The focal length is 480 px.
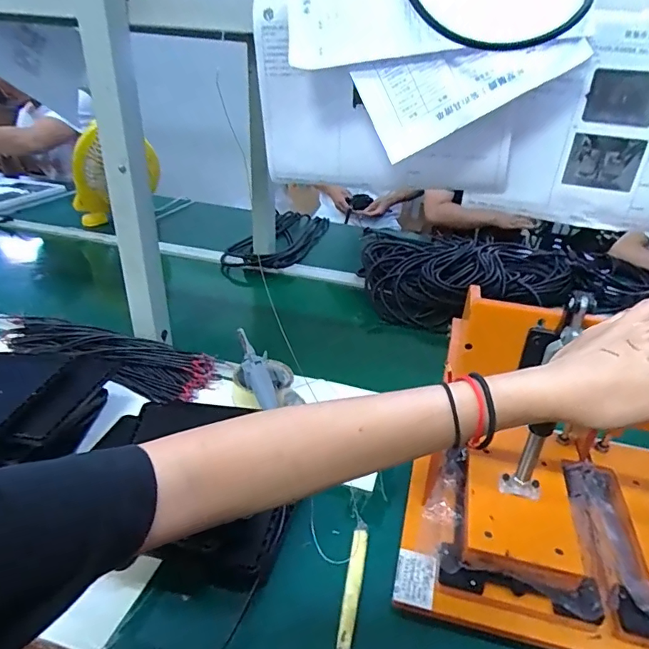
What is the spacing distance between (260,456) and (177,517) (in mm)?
57

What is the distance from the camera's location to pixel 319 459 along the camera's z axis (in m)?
0.30

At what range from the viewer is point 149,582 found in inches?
18.04

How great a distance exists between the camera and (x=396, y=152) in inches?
19.77

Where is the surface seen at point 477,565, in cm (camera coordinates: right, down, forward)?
(14.3, 22.4, 43.5)

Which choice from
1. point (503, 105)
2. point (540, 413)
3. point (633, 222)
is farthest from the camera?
point (633, 222)

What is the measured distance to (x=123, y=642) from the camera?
0.41m

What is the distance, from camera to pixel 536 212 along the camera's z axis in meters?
0.57

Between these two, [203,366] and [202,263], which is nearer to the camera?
[203,366]

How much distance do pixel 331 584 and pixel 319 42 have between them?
554mm

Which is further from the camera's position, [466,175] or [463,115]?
[466,175]

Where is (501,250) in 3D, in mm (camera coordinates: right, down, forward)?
(462, -192, 1235)

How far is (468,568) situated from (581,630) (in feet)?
0.35

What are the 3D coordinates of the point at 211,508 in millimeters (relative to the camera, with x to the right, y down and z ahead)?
(-67, 110, 286)

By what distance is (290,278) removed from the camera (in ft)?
4.15

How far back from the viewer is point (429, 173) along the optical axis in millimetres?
572

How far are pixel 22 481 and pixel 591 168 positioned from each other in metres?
0.59

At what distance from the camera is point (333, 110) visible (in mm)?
587

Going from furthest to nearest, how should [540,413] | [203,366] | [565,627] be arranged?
[203,366] > [565,627] > [540,413]

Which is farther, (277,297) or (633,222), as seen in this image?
(277,297)

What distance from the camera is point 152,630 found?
422mm

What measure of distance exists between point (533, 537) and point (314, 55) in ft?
1.74

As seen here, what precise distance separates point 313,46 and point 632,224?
41.1 centimetres
